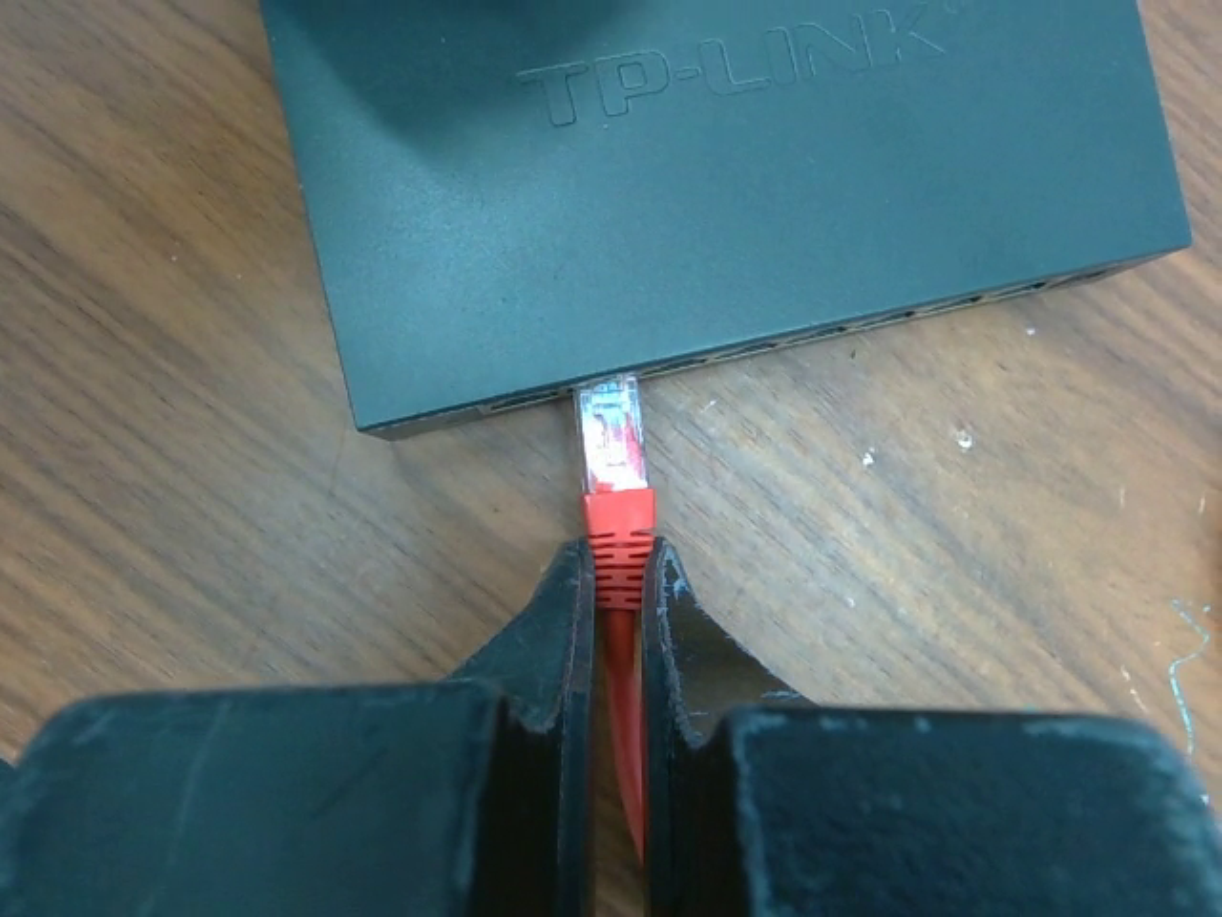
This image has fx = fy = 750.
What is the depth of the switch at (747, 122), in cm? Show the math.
True size: about 15.6 cm
Edges: (310, 220), (1143, 34)
Apparent size = sqrt((1143 - 310)^2 + (220 - 34)^2) = 854 px
Depth = focal length * true size / apparent size = 750 * 15.6 / 854 = 13.7 cm
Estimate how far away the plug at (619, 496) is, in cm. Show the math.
True size: about 1.2 cm
Edges: (585, 499), (654, 493)
Apparent size = sqrt((654 - 585)^2 + (499 - 493)^2) = 69 px
Depth = focal length * true size / apparent size = 750 * 1.2 / 69 = 13.0 cm
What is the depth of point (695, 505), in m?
0.15
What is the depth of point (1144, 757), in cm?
3.3
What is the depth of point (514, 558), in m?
0.15
